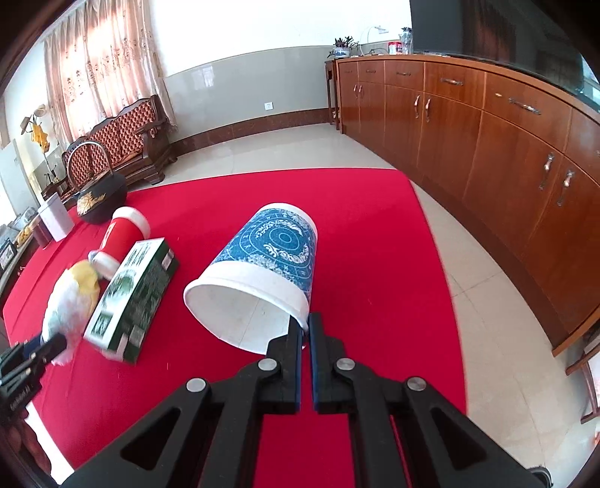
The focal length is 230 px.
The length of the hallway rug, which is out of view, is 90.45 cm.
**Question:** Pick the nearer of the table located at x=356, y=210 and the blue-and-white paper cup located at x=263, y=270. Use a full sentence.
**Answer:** Of the two, the table located at x=356, y=210 and the blue-and-white paper cup located at x=263, y=270, the one nearest the camera is the blue-and-white paper cup.

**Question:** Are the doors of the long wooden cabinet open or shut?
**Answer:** Shut

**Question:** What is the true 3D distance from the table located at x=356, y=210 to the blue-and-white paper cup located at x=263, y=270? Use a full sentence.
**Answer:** As the crow flies, the table located at x=356, y=210 to the blue-and-white paper cup located at x=263, y=270 is 18.9 cm.

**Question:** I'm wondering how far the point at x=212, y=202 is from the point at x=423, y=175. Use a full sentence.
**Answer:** The straight-line distance between the point at x=423, y=175 and the point at x=212, y=202 is 116.7 cm.

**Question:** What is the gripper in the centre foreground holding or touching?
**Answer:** The gripper is touching the rim of a blue-and-white paper cup.

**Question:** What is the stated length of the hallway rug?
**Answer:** 90.45 cm

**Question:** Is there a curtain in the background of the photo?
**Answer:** Yes, a curtain hangs in the background at the upper left.

